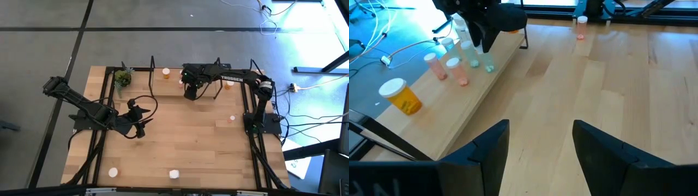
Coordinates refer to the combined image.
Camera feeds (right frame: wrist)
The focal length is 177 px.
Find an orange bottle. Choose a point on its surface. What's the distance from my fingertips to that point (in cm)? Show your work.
Where the fingertips would meet: at (541, 130), depth ≈ 11.0 cm
Orange bottle: at (401, 97), depth ≈ 33.5 cm
Forward = object depth - fingertip depth = 33.5 - 11.0 = 22.5 cm
Right of the fingertips ≈ -24.7 cm
Down from the fingertips ≈ -2.4 cm
Distance = sqrt(forward^2 + right^2 + down^2) = sqrt(22.5^2 + (-24.7)^2 + (-2.4)^2) = 33.5 cm
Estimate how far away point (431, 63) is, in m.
0.39
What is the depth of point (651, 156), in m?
0.06
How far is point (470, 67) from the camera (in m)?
0.44
